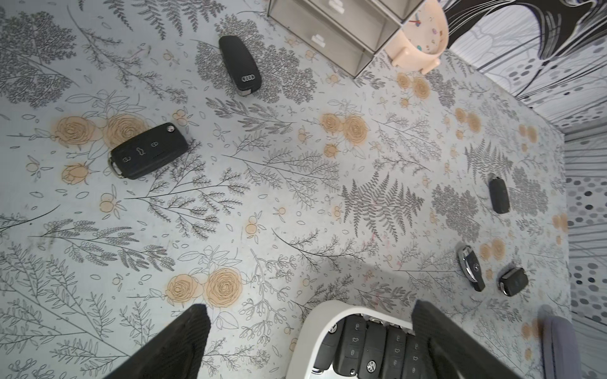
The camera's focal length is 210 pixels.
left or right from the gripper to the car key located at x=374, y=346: right
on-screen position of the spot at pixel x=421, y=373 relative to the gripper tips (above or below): below
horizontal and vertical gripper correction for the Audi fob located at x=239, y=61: left by 8.0 centimetres, up by 10.3 centimetres
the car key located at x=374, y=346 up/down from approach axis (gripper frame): down by 20.3 centimetres
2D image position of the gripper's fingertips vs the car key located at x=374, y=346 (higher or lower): higher
